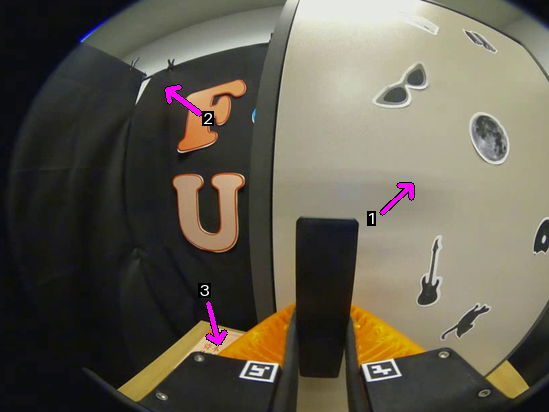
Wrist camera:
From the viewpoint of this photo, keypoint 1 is 12.0 cm away.
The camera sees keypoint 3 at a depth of 45.7 cm.
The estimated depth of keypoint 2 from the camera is 78.4 cm.
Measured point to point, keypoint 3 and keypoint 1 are 58.9 cm apart.
